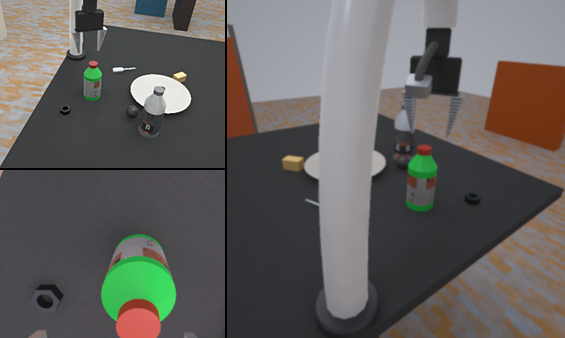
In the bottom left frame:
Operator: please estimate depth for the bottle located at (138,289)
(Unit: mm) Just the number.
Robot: 161
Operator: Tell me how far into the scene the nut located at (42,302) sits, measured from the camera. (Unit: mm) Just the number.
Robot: 307
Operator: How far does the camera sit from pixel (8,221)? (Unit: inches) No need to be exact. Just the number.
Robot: 11
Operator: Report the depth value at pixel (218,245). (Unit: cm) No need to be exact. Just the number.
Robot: 26
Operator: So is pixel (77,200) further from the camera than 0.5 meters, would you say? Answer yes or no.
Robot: no
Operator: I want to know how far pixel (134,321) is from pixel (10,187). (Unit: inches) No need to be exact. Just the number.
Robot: 8
